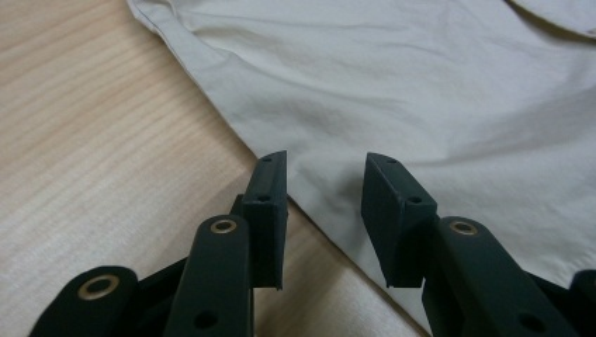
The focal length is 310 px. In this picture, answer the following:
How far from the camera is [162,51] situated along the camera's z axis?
0.132 metres

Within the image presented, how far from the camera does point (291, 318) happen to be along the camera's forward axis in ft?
0.326

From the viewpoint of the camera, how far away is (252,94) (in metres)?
0.123

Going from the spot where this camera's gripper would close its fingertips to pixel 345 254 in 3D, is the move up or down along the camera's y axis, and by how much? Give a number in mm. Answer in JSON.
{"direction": "down", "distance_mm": 29}

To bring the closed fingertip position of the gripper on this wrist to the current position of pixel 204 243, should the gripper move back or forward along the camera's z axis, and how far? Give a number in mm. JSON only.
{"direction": "back", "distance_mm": 49}

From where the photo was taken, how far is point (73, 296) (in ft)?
0.175

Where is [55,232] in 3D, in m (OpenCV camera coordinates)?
(-0.078, 0.020, 0.097)

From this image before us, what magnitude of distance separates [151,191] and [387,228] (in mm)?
80

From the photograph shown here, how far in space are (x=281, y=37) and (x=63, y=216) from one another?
11.1cm

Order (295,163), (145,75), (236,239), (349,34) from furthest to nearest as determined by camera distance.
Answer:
(349,34)
(145,75)
(295,163)
(236,239)

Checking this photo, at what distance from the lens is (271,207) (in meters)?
0.071

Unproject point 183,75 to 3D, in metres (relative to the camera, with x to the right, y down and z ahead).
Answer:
(-0.049, -0.040, 0.129)

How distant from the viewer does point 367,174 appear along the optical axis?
96 millimetres

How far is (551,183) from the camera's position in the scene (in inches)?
4.97

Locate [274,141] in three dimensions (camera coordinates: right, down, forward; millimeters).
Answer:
(-8, -10, 108)

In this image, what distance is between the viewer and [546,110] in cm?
14.8

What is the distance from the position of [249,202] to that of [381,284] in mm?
63

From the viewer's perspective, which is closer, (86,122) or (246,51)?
(86,122)

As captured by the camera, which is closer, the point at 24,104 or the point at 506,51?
the point at 24,104

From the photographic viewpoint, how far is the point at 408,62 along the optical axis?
147 millimetres

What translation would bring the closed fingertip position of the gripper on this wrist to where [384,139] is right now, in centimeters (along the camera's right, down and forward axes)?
(2.3, -1.3, 0.4)

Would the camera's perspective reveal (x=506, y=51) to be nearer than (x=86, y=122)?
No

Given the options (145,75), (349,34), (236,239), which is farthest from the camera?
(349,34)

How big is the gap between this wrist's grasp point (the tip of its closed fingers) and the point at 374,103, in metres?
0.039

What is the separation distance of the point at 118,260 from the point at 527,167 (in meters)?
0.160

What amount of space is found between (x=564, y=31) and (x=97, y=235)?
0.253m

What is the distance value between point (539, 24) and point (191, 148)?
20.4cm
